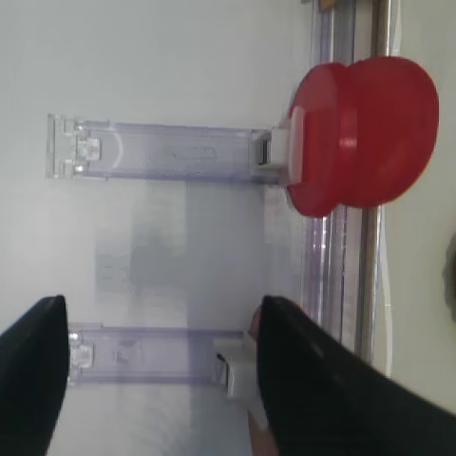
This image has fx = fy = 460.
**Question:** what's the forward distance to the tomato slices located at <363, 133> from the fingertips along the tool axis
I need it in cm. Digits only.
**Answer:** 14

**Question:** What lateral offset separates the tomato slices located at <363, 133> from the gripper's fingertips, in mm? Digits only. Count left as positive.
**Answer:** -106

